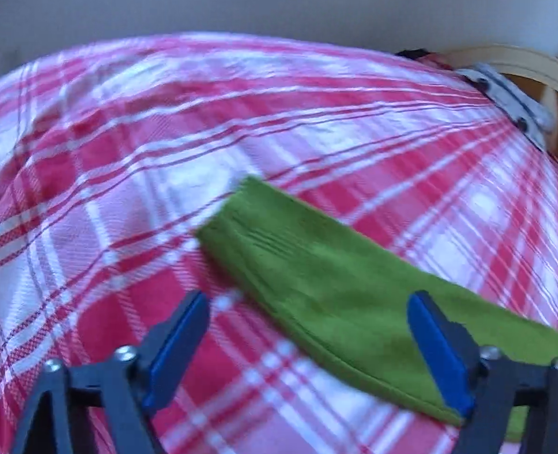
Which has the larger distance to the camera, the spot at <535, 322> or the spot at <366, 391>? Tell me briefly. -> Looks like the spot at <535, 322>.
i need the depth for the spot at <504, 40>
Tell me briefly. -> Around 101.5 cm.
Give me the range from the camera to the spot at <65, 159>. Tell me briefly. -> 17.0 cm from the camera.
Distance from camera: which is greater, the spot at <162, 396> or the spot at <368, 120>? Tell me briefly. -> My answer is the spot at <368, 120>.
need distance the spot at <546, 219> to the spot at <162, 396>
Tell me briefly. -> Estimated: 65.3 cm.
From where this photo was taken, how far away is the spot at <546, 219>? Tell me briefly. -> 39.2 cm, roughly.
